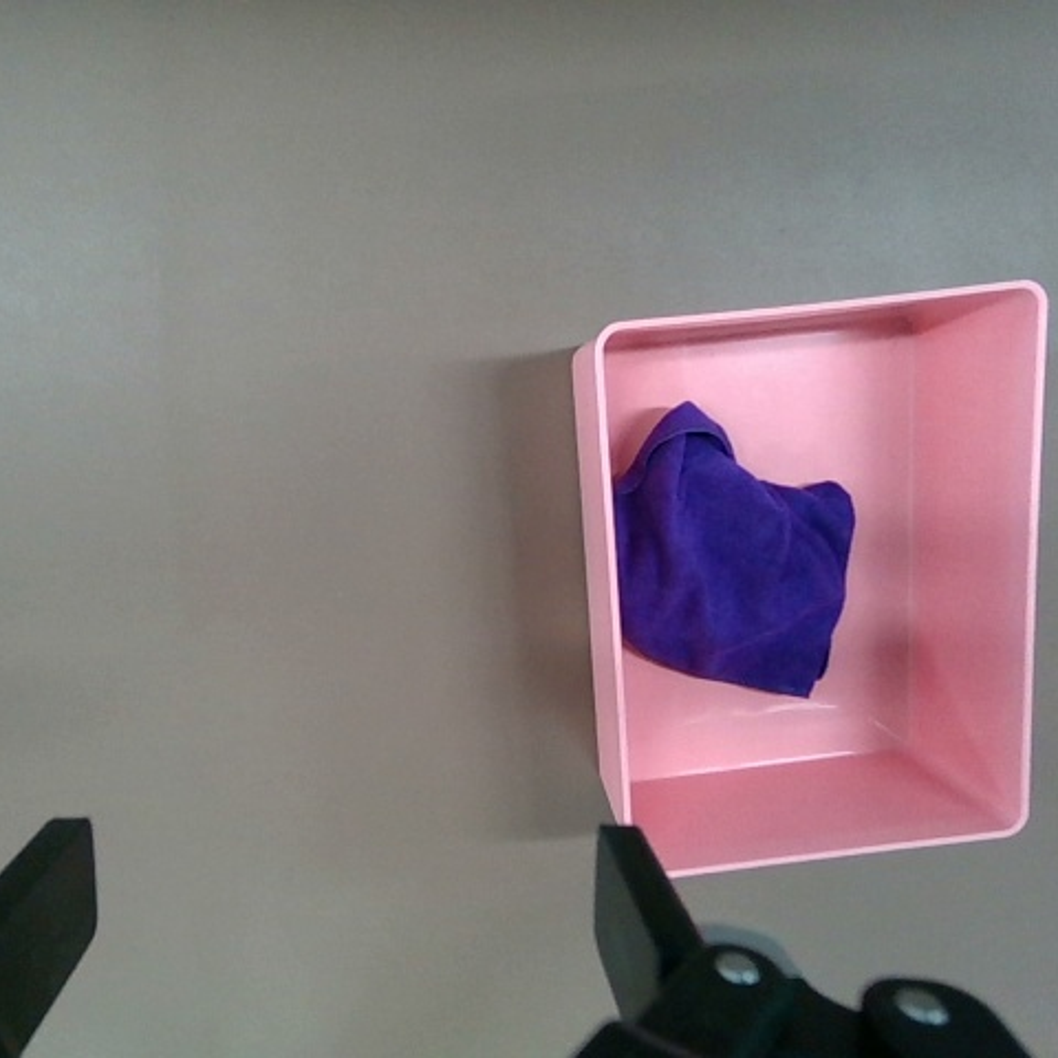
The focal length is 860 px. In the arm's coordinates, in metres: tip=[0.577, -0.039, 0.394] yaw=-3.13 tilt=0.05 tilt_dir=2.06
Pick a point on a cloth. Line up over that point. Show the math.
Cloth: at (730, 560)
Spot straight below the gripper: (375, 528)
Offset right in the image ≈ 0.223 m
Offset up in the image ≈ -0.020 m
Image right, in the arm's axes = (cos(yaw), sin(yaw)) = (cos(-3.13), sin(-3.13)) = (-1.000, -0.012)
Image up, in the arm's axes = (-sin(yaw), cos(yaw)) = (0.012, -1.000)
Move = offset right × image right + offset up × image up = 0.223 × (-1.000, -0.012) + (-0.020) × (0.012, -1.000) = (-0.223, 0.017) m
Goal = tip + move = (0.577, -0.039) + (-0.223, 0.017) = (0.354, -0.022) m
Length of the move = √((-0.223)² + 0.017²) = 0.224 m
Lined up to begin with (within 0.02 m)? 0.224 ≥ 0.02, so no
